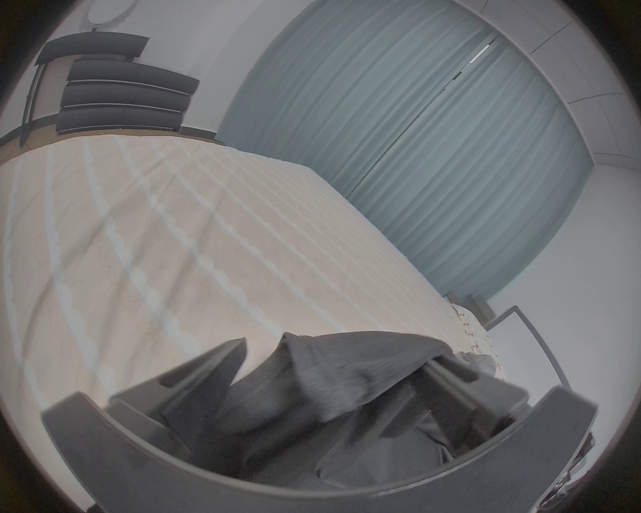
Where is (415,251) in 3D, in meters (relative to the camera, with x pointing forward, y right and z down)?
(1.370, 0.817, -0.039)

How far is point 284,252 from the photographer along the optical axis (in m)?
0.296

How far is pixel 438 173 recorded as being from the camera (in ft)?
3.589

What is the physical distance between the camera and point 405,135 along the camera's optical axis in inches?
42.02

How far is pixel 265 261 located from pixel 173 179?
0.225m

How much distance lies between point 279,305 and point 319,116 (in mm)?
1594

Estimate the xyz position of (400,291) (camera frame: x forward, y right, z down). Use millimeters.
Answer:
(550, 274, 118)

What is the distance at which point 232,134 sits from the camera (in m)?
1.514

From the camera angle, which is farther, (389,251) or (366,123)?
(366,123)

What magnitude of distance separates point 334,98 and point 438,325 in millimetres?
1709

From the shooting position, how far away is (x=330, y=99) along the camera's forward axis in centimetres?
112.9

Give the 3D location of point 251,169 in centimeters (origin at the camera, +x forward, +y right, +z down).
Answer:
(47.5, -21.0, -26.8)

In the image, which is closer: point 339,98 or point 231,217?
point 231,217

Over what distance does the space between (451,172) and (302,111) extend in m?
1.334

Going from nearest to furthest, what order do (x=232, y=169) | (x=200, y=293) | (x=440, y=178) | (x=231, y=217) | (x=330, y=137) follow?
(x=200, y=293) → (x=231, y=217) → (x=232, y=169) → (x=440, y=178) → (x=330, y=137)

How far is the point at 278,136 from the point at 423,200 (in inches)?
54.64

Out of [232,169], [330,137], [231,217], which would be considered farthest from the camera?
[330,137]

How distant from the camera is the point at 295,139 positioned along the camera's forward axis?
4.435 feet

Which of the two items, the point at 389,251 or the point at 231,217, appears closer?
the point at 231,217

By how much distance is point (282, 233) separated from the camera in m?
0.334

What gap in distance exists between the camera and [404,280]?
0.678 metres

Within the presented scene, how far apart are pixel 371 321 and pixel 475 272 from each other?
1.645 meters

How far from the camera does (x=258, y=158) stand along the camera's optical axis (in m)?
0.596
